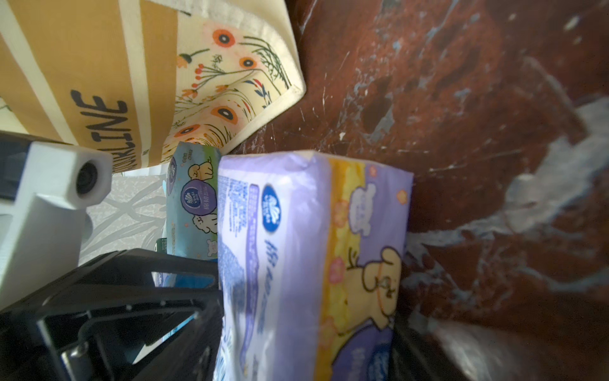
Q1. How much farther forward along the gripper's axis is the cream canvas bag at column 99, row 66 than the fingertips, in inches? Digits only.
A1. 3.4

Q2. To get my fingers lined up with the cream canvas bag at column 99, row 66, which way and how far do I move sideways, in inches?
A2. 4.9 left

Q3. In the robot's wrist image, does the tool tip move up or down to aim at the lilac tissue pack at column 296, row 231?
A3. up

Q4. In this camera frame, is the cream canvas bag at column 99, row 66 above or below where the gripper is pointing, i.e. should it move up or down?
A4. up

